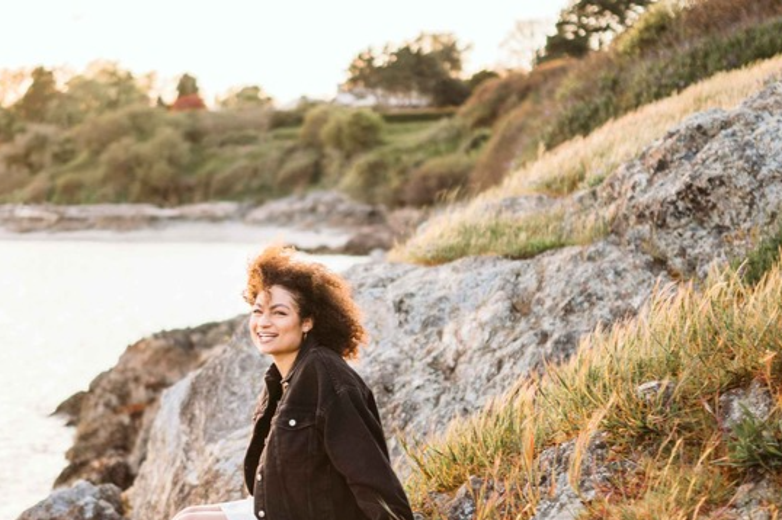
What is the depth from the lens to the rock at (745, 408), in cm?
368.2
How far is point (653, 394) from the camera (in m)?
3.969
